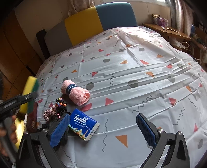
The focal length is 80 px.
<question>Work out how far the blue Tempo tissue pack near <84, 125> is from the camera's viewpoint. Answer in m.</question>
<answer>That's 0.164 metres.</answer>
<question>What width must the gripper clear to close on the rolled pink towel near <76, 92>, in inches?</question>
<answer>About 1.8 inches, judging by the image.</answer>
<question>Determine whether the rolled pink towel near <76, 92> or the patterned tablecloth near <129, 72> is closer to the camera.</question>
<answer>The rolled pink towel is closest.</answer>
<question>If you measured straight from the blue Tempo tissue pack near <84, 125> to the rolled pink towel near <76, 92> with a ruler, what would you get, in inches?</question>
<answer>~3.6 inches</answer>
